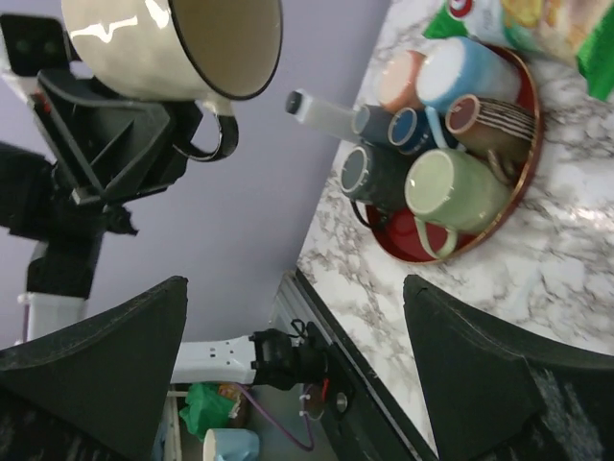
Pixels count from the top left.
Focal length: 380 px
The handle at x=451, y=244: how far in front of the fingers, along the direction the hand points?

Approx. 20.6 cm

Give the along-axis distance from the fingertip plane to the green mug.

Approx. 19.7 cm

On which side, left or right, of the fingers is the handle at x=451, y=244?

Right

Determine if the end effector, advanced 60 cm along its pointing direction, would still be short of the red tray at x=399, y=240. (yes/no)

No

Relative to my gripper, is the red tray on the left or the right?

Right

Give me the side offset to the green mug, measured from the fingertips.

Right 15.7 cm

